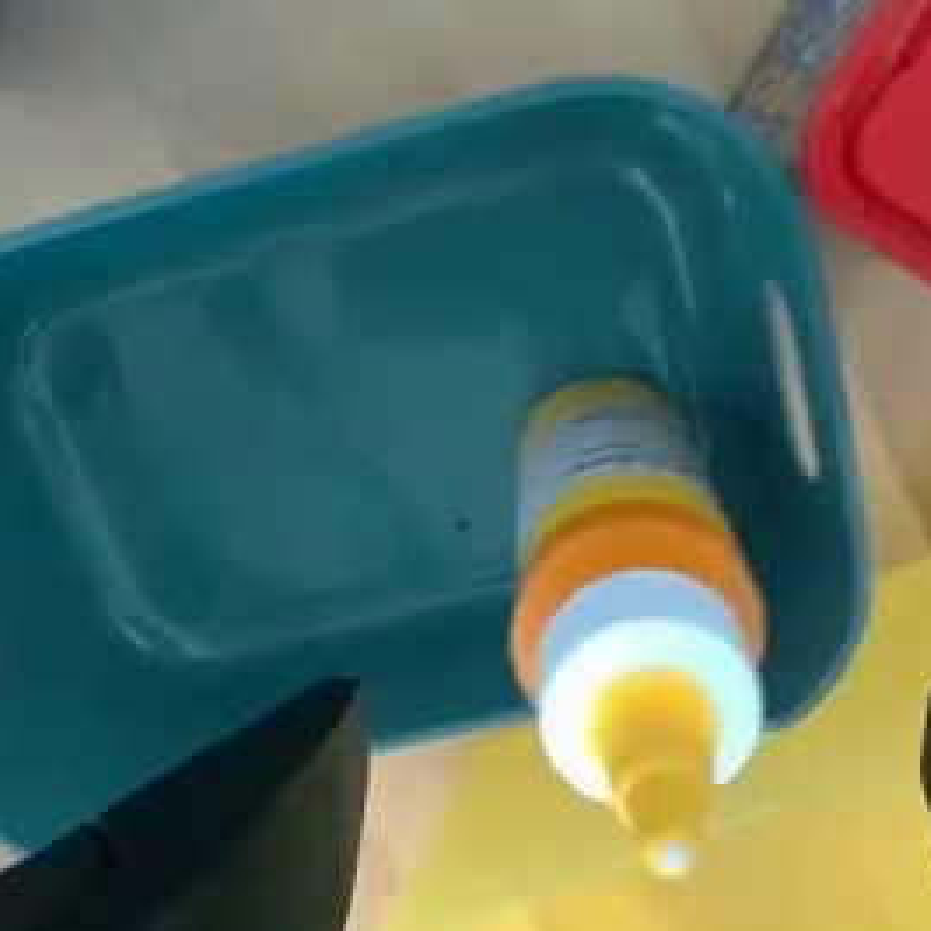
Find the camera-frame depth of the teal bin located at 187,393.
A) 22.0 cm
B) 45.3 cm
A)

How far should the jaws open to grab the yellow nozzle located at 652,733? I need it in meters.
0.012 m

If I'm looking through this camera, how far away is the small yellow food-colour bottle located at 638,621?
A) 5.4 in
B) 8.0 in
A)

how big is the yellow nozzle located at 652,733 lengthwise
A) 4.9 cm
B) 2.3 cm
B)

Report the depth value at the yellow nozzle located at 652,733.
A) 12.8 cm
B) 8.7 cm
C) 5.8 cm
A)

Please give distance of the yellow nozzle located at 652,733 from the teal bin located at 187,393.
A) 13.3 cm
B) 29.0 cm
A)

